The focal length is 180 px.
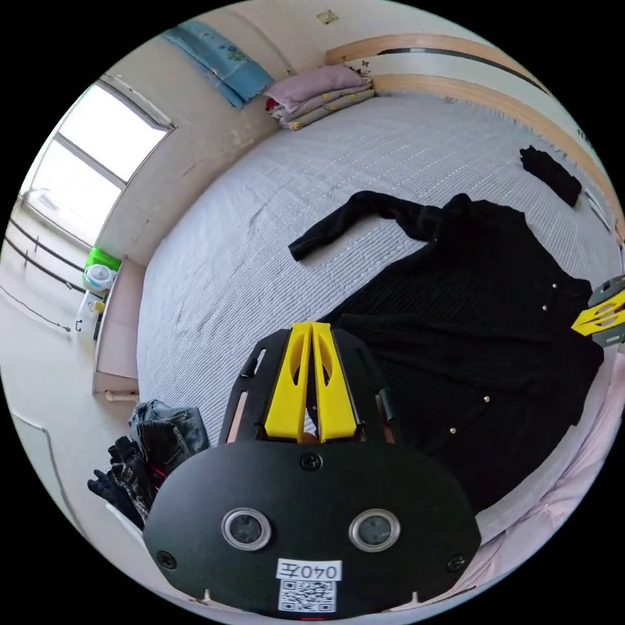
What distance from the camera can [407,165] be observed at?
32.7 centimetres

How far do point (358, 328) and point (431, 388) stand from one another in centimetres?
12.2

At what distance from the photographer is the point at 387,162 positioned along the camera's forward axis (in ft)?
1.174

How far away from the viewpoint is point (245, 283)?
0.421 metres

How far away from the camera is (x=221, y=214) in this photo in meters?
0.665

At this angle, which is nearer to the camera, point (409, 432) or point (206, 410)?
point (409, 432)

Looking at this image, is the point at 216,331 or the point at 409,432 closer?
the point at 409,432

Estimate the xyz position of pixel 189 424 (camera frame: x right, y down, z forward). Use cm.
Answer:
(-31.0, 25.6, 33.6)

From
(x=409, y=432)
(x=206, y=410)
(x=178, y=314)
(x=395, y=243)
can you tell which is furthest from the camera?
(x=178, y=314)

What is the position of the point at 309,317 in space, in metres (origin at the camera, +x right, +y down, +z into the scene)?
(-0.012, -0.002, 0.314)

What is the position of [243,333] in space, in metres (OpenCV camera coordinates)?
(-0.157, 0.032, 0.372)

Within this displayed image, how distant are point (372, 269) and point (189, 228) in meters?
1.096

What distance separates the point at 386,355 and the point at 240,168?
1275 millimetres

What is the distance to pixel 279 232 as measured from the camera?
16.86 inches

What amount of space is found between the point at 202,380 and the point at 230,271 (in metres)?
0.297

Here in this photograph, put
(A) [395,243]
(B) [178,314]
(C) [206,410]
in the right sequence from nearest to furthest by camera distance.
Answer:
1. (A) [395,243]
2. (C) [206,410]
3. (B) [178,314]

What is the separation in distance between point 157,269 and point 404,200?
1385 millimetres

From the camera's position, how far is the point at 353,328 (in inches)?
9.57

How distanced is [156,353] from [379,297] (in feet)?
2.722

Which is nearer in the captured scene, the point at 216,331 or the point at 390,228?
the point at 390,228

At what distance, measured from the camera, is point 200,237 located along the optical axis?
68.6cm

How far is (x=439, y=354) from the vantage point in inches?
7.63

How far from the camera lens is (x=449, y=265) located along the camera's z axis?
0.737 ft
